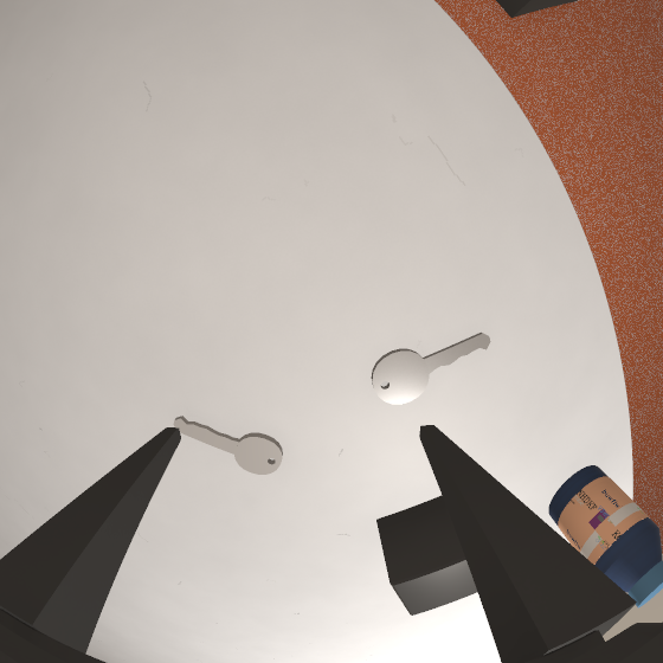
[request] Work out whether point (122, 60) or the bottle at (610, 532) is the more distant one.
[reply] My answer is the bottle at (610, 532).
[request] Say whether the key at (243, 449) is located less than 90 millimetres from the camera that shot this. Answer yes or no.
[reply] No.
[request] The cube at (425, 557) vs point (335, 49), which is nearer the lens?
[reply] The closer one is point (335, 49).
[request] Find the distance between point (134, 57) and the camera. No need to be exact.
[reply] 101 millimetres or so.
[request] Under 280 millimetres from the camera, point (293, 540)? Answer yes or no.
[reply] Yes.
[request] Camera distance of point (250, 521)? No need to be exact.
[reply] Approximately 173 millimetres.
